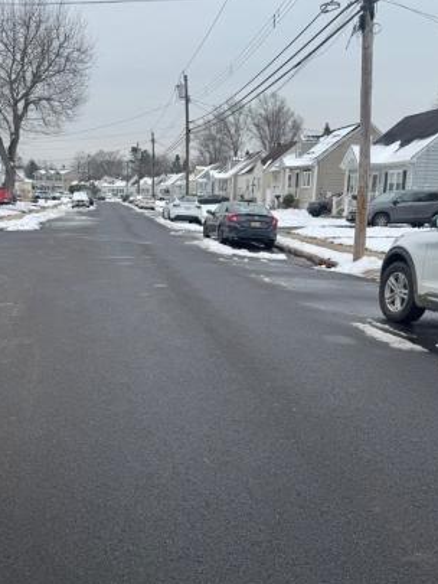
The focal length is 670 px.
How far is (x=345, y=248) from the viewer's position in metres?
20.4

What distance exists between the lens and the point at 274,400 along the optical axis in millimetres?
5328

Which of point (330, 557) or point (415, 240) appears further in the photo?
point (415, 240)

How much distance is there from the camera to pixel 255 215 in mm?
21081

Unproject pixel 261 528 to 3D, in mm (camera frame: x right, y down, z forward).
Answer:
(213, 1178, 3281)

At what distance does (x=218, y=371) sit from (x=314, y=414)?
1.36 m

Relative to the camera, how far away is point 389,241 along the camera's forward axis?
23010mm

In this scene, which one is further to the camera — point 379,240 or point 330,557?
point 379,240

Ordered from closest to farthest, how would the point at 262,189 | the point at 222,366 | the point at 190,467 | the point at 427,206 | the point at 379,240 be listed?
the point at 190,467 < the point at 222,366 < the point at 379,240 < the point at 427,206 < the point at 262,189

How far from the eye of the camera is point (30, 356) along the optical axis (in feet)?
21.3

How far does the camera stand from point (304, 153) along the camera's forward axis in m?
56.9

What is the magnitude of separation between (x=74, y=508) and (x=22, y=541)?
382mm

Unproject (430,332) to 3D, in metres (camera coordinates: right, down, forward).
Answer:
(2.59, 0.50, 8.35)

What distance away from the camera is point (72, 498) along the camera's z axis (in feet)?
11.5

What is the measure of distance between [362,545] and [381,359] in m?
3.88

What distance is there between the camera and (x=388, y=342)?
7.71m

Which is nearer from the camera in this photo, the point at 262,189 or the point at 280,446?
the point at 280,446

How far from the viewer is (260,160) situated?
237ft

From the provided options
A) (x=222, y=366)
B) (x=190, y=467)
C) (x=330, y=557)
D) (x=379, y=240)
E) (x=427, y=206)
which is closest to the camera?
(x=330, y=557)

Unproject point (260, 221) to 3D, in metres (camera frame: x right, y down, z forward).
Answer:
(1.27, -2.19, 21.06)

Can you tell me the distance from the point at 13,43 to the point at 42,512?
5059 centimetres

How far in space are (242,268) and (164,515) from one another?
12.1m

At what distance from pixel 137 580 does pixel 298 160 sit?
5291 cm
